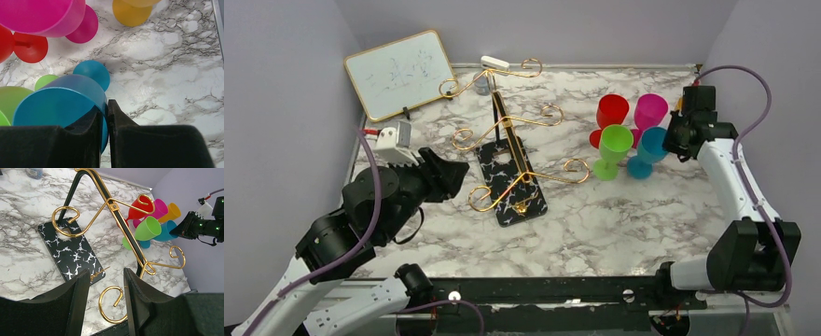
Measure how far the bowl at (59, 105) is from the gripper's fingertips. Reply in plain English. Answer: The distance separating the bowl at (59, 105) from the fingertips is 2.4 in.
